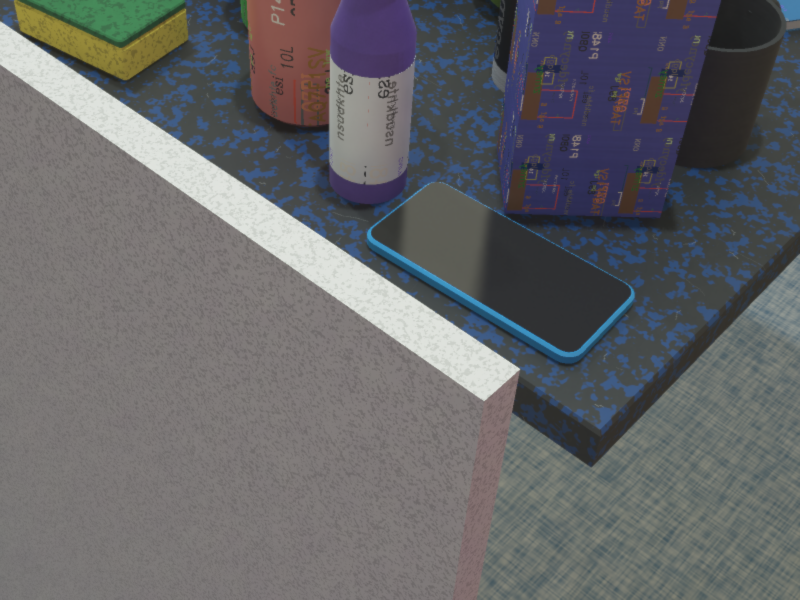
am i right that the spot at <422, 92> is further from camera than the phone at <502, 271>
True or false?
True.
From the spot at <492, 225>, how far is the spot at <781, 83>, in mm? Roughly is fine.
267 millimeters.
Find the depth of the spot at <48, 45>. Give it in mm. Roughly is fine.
783 millimeters.
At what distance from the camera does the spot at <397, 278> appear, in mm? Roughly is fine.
644 millimeters.
